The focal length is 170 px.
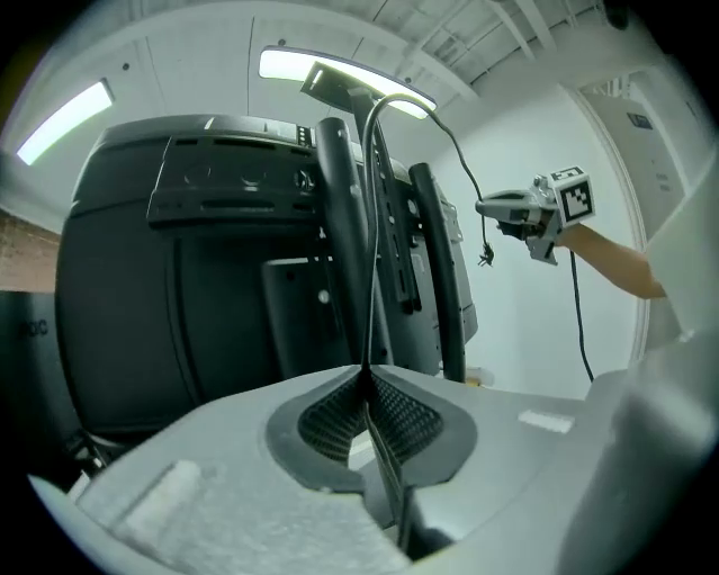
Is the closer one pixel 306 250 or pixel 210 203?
pixel 210 203

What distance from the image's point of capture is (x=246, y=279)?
0.669 ft

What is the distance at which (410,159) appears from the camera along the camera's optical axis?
157.3 cm

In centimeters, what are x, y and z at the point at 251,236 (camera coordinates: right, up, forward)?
(-13.4, 6.2, 18.5)

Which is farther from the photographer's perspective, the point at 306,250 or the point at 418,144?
the point at 418,144

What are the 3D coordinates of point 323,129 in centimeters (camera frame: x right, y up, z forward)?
(-4.9, 21.4, 17.8)

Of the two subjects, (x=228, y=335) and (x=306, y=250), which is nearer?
(x=228, y=335)

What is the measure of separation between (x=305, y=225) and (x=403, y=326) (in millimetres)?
263

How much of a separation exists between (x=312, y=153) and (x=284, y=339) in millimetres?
269

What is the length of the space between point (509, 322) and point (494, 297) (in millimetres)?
227

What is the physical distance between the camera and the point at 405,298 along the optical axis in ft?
0.914

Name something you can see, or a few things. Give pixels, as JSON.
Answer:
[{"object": "thin black cable", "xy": [370, 225]}]

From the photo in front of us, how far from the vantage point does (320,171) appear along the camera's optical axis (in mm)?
190

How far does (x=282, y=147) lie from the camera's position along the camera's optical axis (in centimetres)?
18.1

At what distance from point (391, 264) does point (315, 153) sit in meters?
0.208

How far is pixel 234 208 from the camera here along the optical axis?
0.151 meters

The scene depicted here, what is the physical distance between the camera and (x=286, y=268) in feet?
0.760

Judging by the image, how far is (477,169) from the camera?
1.078 metres
